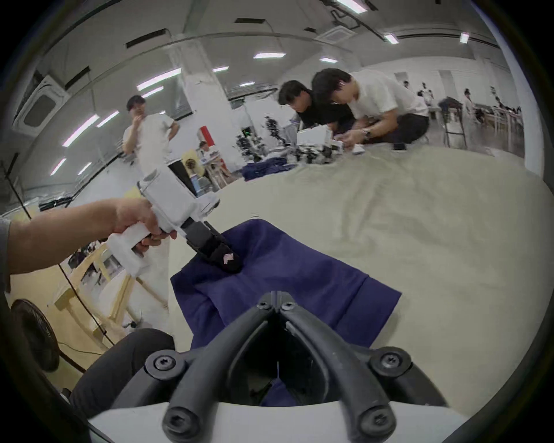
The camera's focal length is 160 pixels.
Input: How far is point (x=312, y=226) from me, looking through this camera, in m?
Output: Maybe 0.380 metres.
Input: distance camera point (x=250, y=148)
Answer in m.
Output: The camera is 3.699 metres from point (x=250, y=148).
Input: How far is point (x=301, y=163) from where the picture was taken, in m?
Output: 0.915 metres or so.
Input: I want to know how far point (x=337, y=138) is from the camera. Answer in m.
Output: Maybe 0.830 metres.
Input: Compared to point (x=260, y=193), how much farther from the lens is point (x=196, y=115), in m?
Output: Something like 2.968 metres.
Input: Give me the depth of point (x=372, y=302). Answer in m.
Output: 0.168 metres.
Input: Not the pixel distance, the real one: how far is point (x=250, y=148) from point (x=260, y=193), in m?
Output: Roughly 3.467 metres in a straight line.
